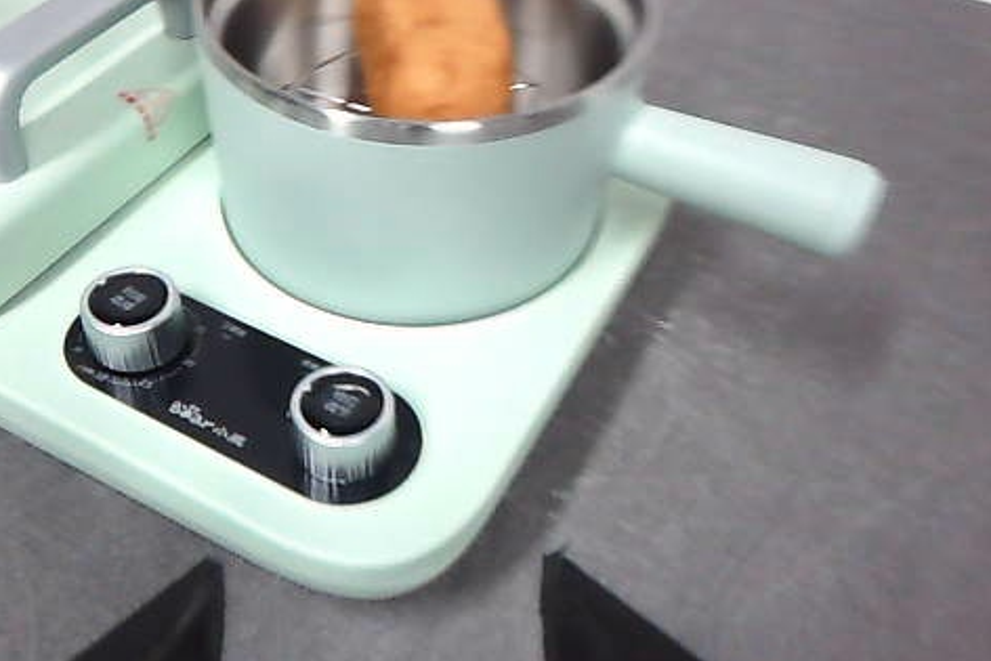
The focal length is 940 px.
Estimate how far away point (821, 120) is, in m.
0.52
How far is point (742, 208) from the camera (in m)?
0.31
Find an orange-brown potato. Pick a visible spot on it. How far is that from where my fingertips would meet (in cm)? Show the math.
Where the fingertips would meet: at (385, 588), depth ≈ 12.3 cm
Orange-brown potato: at (433, 38), depth ≈ 31.8 cm
Ahead = object depth - fingertip depth = 31.8 - 12.3 = 19.5 cm
Right of the fingertips ≈ 1.8 cm
Down from the fingertips ≈ -13.8 cm
Straight-line distance = √(ahead² + right² + down²) = √(19.5² + 1.8² + (-13.8)²) = 24.0 cm
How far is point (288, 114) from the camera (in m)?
0.29
